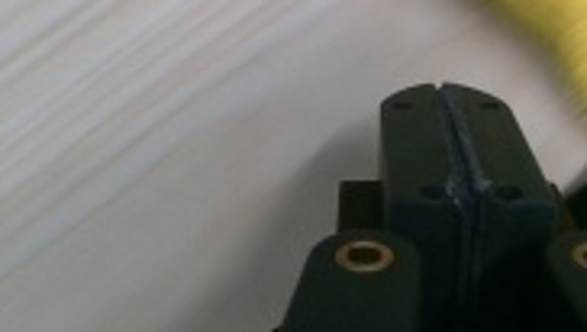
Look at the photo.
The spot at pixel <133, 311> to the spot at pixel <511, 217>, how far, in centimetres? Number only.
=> 6.1
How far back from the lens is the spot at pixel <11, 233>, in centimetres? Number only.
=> 11.3
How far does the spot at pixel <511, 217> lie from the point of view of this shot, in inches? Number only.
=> 2.8
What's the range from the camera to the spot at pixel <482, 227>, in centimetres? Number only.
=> 7.3
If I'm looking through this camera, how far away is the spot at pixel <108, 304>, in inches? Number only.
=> 4.3
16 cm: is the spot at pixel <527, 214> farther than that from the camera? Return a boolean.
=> false
